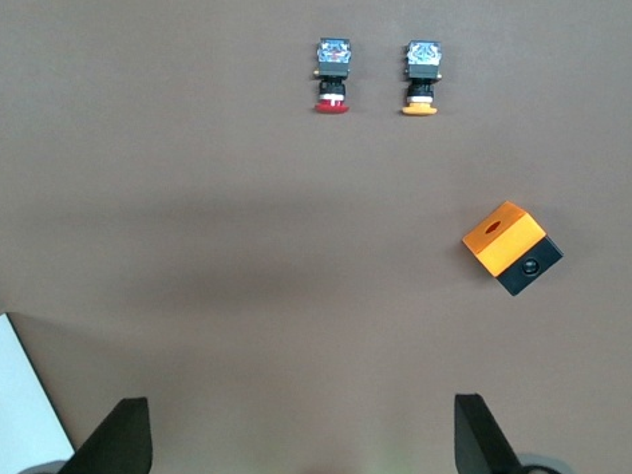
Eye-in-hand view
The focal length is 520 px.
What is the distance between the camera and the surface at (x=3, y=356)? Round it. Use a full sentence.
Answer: From where the picture was taken, the surface at (x=3, y=356) is about 65 cm away.
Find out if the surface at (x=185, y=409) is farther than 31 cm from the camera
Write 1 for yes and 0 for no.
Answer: 1
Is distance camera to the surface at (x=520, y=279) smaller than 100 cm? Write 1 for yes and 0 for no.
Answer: 1
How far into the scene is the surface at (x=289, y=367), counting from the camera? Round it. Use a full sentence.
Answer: The surface at (x=289, y=367) appears at a camera distance of 68 cm.
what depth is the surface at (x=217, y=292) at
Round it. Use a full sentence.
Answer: The surface at (x=217, y=292) lies at roughly 66 cm from the camera.
